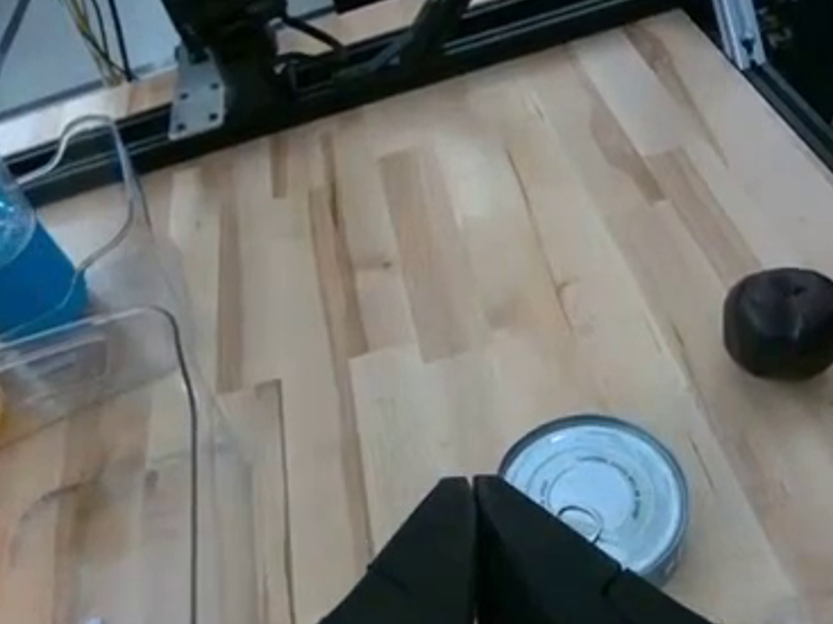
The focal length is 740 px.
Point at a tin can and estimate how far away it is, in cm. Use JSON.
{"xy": [589, 461], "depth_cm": 33.7}
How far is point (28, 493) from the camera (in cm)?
44.3
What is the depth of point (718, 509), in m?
0.338
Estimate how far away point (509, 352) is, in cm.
42.5
